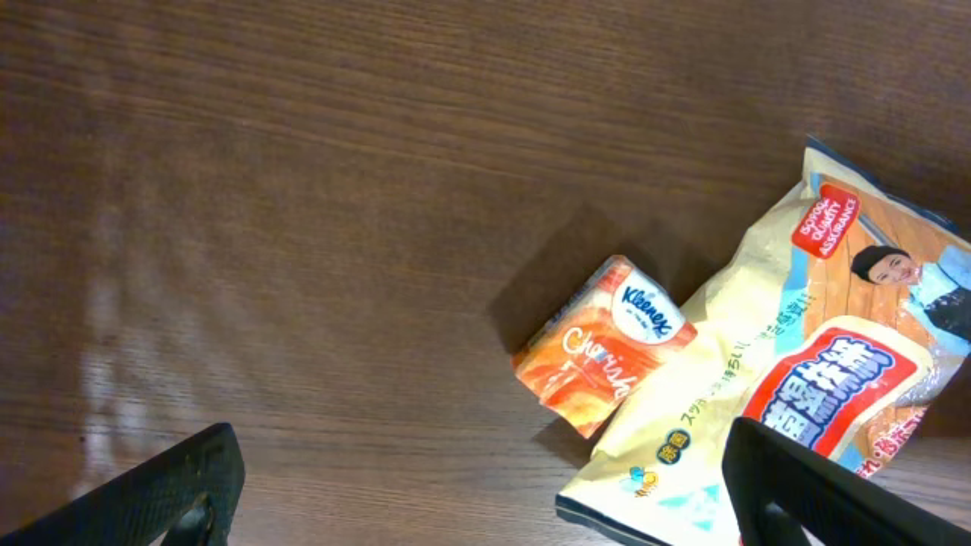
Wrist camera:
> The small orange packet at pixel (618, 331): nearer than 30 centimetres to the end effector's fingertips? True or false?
true
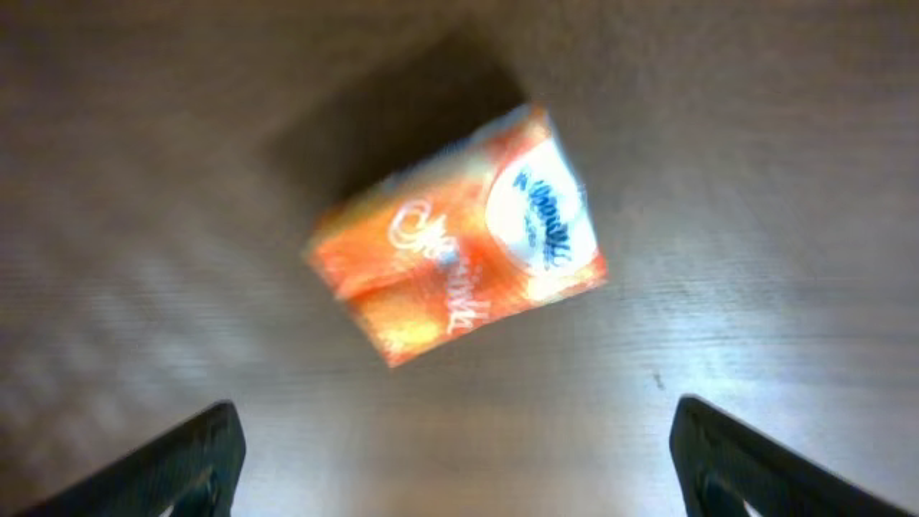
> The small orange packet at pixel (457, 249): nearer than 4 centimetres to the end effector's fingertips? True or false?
false
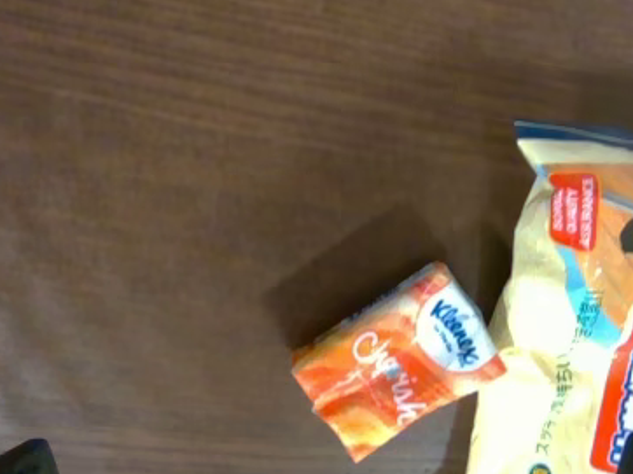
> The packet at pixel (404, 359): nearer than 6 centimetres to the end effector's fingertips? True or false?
false
